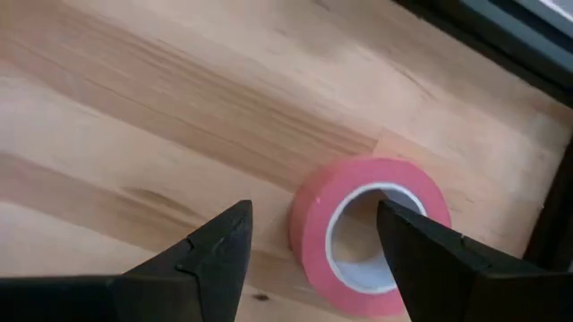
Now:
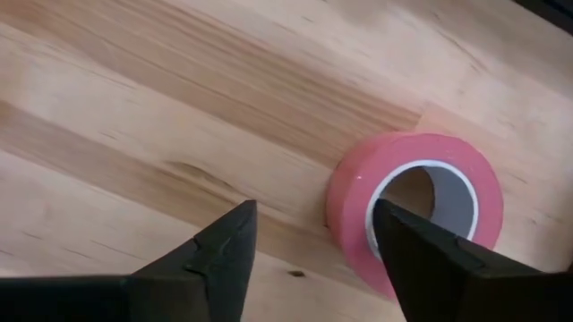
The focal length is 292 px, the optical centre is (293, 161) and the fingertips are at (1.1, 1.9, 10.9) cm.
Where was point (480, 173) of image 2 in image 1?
[429, 195]
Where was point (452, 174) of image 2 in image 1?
[405, 196]
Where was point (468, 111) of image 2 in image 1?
[420, 137]
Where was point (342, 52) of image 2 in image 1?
[303, 82]
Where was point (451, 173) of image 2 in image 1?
[404, 194]
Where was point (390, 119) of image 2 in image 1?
[348, 145]
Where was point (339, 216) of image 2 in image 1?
[301, 238]
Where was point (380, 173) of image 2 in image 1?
[339, 196]
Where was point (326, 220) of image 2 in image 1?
[290, 242]
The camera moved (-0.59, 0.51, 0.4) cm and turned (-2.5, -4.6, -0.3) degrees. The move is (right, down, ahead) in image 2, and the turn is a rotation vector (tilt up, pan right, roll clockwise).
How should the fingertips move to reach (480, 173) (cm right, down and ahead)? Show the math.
Same point in image 1: (429, 195)
Lens distortion: small
Without the rotation = (429, 195) rotated by (2.5, 4.6, 0.3) degrees = (458, 184)
Shift in x = 458 - 480 = -22 px
Pixels from centre = 458 - 293 = 165 px
Depth = (focal length * move right - pixels from centre * move ahead) / shift = (292 * (-0.59) - 165 * 0.4) / (-22) = (-172.28 - 66) / (-22) = -238.28 / (-22) = 10.8 cm
Right of the camera = (x - centre x) * depth / focal length = (480 - 293) * 10.8 / 292 = 6.9 cm
Down from the camera = (y - centre y) * depth / focal length = (173 - 161) * 10.8 / 292 = 0.4 cm
Offset = (right, down, depth) - fingertips = (6.9, 0.4, 10.8) - (1.1, 1.9, 10.9) = (5.8, -1.5, -0.1) cm
Is that point where the fingertips would close? no
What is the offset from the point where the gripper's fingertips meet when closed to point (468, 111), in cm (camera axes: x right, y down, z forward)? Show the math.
Same point in image 1: (420, 137)
Lens distortion: small
Without the rotation = (420, 137) rotated by (2.5, 4.6, 0.3) degrees = (450, 124)
Shift in x = 450 - 468 = -18 px
Pixels from centre = 450 - 293 = 157 px
Depth = (focal length * move right - pixels from centre * move ahead) / shift = (292 * (-0.59) - 157 * 0.4) / (-18) = (-172.28 - 62.8) / (-18) = -235.08 / (-18) = 13.1 cm
Right of the camera: about 8.0 cm
Down from the camera: about -2.3 cm
Offset = (right, down, depth) - fingertips = (8.0, -2.3, 13.1) - (1.1, 1.9, 10.9) = (6.9, -4.2, 2.2) cm
Is that point where the fingertips would close? no
